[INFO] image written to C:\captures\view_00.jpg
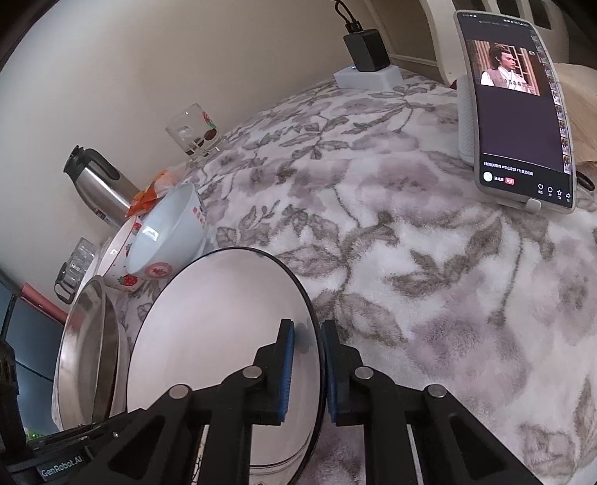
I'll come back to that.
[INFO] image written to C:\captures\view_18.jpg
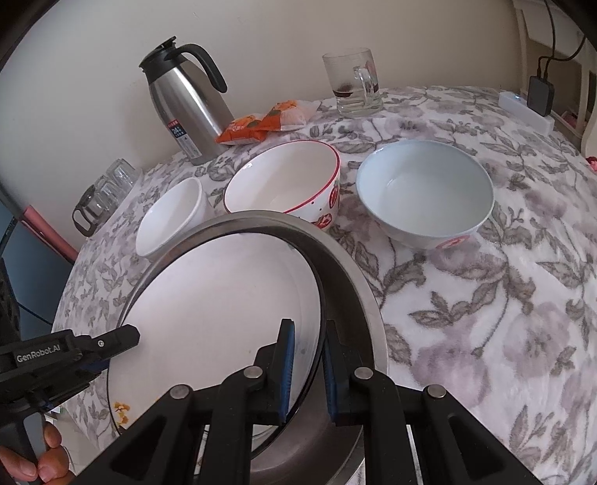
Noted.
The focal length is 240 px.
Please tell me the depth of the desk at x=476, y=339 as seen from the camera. 12.8 cm from the camera.
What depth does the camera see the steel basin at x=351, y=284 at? Roughly 12.7 cm.
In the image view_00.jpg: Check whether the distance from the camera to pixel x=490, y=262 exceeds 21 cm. No.
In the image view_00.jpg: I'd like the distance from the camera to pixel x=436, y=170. Its depth is about 15.1 cm.
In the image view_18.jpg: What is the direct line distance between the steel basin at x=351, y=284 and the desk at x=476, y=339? Estimated: 11.0 cm.
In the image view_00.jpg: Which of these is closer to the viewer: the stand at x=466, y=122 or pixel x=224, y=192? Looks like the stand at x=466, y=122.
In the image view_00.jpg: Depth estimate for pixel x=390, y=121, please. I'd say 21.9 cm.
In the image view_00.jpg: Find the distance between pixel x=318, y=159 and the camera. Depth: 23.4 cm.
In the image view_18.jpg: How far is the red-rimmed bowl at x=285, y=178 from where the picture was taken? Close to 27.2 cm.
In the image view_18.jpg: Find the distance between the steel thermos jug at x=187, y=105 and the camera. The steel thermos jug at x=187, y=105 sits about 35.7 cm away.
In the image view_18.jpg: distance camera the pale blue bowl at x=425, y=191 The camera is 19.3 cm from the pale blue bowl at x=425, y=191.
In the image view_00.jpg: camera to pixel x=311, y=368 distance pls About 9.7 cm from the camera.
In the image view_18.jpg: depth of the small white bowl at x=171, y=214 The small white bowl at x=171, y=214 sits about 30.6 cm away.
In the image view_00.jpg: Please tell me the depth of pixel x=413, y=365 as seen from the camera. 9.1 cm, roughly.
